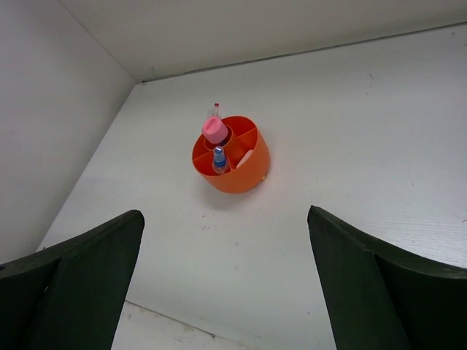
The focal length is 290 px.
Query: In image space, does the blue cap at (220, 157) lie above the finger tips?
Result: Yes.
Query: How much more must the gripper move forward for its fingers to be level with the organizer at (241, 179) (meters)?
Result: Moving straight along its axis, the tool tip reaches the level of the organizer at (241, 179) after 0.273 meters.
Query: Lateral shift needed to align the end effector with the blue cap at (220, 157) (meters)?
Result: The off-center distance of the blue cap at (220, 157) from the gripper centerline is 0.019 meters left.
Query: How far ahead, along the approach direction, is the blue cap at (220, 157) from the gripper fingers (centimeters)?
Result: For the fingertips to be even with the blue cap at (220, 157), the arm must advance 26.9 centimeters.
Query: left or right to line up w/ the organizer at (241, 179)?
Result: Relative to the end effector, the organizer at (241, 179) falls on the right.
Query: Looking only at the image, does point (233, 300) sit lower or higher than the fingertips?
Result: Point (233, 300) is lower in the image.
